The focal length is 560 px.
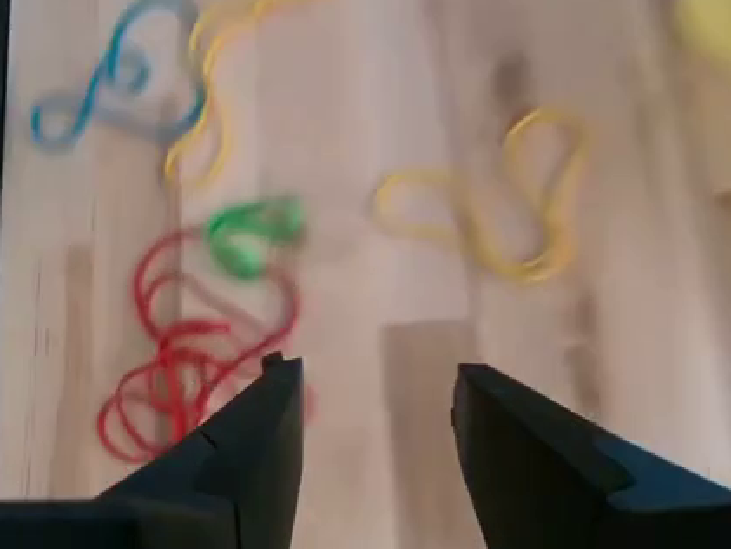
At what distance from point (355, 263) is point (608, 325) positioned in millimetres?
107

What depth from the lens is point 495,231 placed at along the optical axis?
0.805ft

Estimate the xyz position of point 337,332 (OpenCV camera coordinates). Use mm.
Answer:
(-12, 25, 243)

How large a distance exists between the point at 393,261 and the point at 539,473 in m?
0.178

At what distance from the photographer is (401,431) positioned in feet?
0.764

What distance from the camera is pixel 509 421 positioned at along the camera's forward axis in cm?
8.0

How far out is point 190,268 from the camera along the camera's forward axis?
0.254m

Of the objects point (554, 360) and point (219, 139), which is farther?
point (219, 139)

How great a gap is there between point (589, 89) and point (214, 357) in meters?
0.202

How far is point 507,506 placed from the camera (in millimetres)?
82

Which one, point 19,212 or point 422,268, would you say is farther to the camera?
point 19,212

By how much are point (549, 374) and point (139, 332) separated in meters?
0.178

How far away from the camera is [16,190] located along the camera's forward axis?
0.884 ft

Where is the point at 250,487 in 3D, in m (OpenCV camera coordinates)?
(-0.013, 0.024, 0.063)

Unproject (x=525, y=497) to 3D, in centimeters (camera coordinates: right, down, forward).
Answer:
(2.1, 3.0, 7.6)

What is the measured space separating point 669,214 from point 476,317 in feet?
0.294

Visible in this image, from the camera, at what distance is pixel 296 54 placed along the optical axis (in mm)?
270

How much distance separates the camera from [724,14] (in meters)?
0.253

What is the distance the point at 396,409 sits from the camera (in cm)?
23.5

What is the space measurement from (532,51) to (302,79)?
105 mm

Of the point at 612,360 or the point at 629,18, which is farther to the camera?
the point at 629,18
